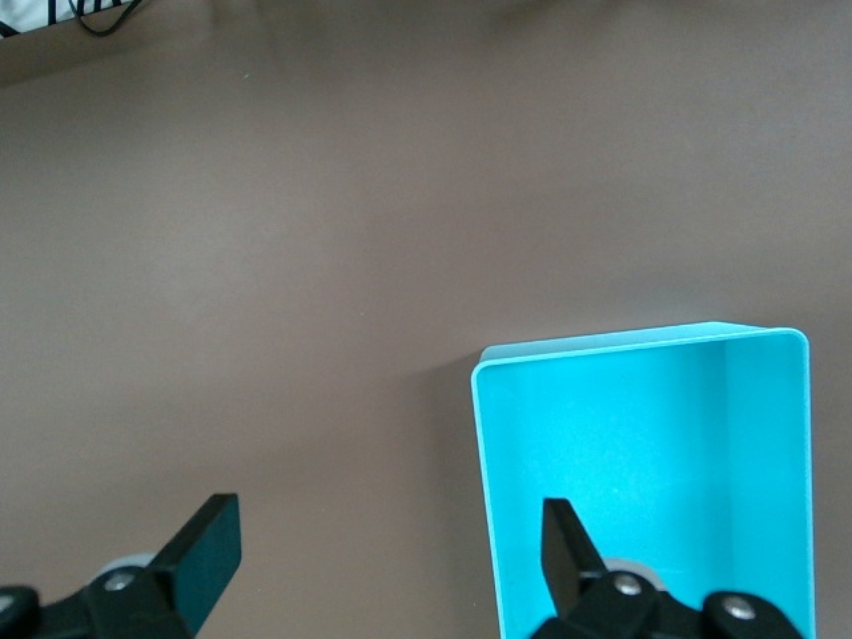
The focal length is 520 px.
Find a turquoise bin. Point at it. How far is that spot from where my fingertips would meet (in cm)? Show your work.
Where the fingertips would meet: at (395, 509), depth ~ 16.4 cm
Turquoise bin: at (670, 431), depth ~ 46.7 cm
Forward = object depth - fingertip depth = 46.7 - 16.4 = 30.3 cm
Right of the fingertips ~ 23.1 cm
Down from the fingertips ~ 4.1 cm
Total distance = sqrt(forward**2 + right**2 + down**2) = sqrt(30.3**2 + 23.1**2 + 4.1**2) = 38.3 cm
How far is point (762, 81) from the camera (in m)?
0.427
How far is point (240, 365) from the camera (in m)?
0.499
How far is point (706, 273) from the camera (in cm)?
45.2
